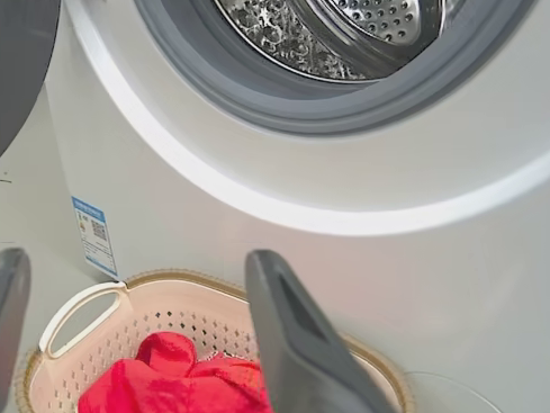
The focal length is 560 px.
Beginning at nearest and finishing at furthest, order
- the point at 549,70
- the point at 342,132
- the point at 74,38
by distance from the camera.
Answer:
the point at 549,70 < the point at 342,132 < the point at 74,38

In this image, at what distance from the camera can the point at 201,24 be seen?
0.48 meters

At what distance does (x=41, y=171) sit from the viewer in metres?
0.99

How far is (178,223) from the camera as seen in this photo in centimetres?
57.0

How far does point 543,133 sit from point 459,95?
50 millimetres

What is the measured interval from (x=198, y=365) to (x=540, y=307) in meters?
0.26

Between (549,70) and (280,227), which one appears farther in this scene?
(280,227)

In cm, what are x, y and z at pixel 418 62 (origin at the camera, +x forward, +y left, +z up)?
(38.0, -8.4, 8.8)

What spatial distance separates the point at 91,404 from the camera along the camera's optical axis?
0.48 m

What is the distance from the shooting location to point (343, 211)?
0.47 metres

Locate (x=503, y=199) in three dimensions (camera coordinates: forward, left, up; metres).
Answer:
(0.377, -0.129, 0.004)

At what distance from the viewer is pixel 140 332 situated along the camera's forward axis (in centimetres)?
55.6

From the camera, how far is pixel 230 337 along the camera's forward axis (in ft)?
1.83

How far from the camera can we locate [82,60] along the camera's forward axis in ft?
1.72

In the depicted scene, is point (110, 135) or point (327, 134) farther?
point (110, 135)

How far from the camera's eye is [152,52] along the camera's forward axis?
494 mm

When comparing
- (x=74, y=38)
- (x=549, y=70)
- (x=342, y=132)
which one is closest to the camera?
(x=549, y=70)

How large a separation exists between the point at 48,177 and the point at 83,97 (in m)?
0.47

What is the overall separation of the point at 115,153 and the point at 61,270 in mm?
277

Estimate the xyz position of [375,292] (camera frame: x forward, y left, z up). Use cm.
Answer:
(46.6, -7.2, -6.6)

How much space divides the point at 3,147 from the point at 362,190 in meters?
0.32

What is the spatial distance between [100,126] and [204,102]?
0.13 m
